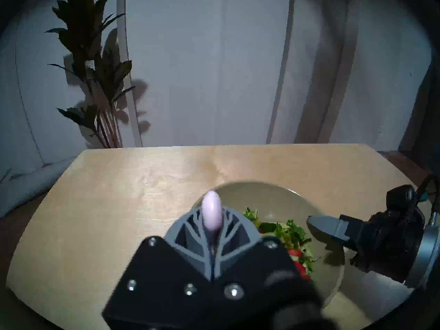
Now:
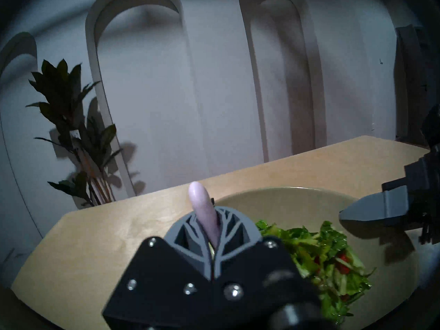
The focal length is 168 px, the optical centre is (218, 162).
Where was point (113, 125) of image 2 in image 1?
[129, 61]
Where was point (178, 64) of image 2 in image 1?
[209, 10]
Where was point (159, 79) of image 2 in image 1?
[186, 21]
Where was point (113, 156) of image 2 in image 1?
[124, 92]
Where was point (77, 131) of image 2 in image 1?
[92, 61]
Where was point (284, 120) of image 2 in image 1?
[300, 97]
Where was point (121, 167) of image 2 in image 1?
[130, 104]
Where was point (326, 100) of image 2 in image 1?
[347, 90]
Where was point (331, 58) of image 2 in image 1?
[365, 52]
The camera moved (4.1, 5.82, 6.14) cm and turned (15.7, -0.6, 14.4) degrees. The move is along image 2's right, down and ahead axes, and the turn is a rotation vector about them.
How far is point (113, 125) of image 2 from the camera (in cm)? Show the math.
In image 1: (129, 61)
Lens distortion: too large to triangulate
Depth: about 128.5 cm
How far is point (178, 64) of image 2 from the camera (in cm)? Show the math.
In image 1: (209, 10)
Lens distortion: too large to triangulate
Depth: about 153.1 cm
